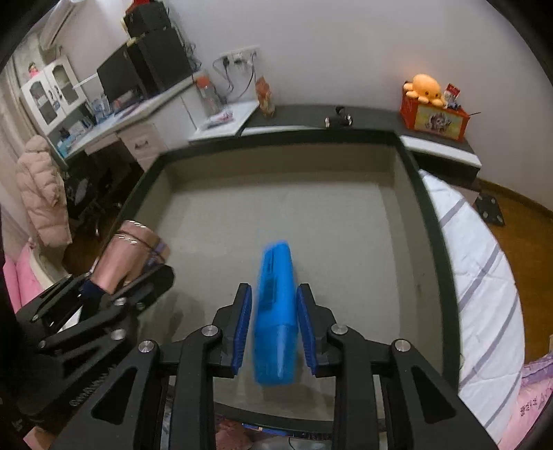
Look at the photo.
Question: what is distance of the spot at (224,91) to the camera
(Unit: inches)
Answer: 41.4 inches

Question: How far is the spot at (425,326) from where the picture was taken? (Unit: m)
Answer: 0.106 metres

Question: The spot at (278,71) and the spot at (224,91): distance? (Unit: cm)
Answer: 36.5 centimetres

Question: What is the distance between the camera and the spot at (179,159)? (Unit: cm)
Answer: 23.6 centimetres

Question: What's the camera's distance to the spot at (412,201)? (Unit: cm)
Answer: 14.5 centimetres

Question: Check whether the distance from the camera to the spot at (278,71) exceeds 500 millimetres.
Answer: Yes

